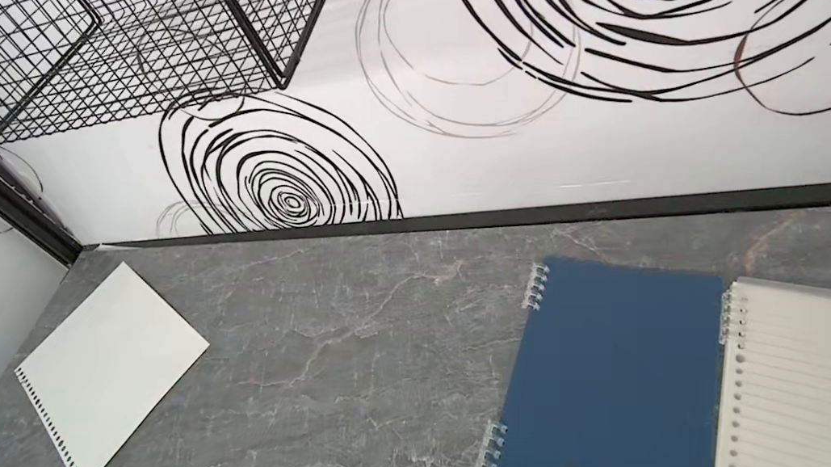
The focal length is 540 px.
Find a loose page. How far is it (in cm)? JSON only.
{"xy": [111, 369], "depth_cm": 64.2}
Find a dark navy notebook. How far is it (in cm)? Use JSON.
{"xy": [613, 414], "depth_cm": 41.7}
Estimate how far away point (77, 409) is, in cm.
62.3
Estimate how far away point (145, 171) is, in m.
0.72
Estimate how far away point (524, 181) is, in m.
0.58
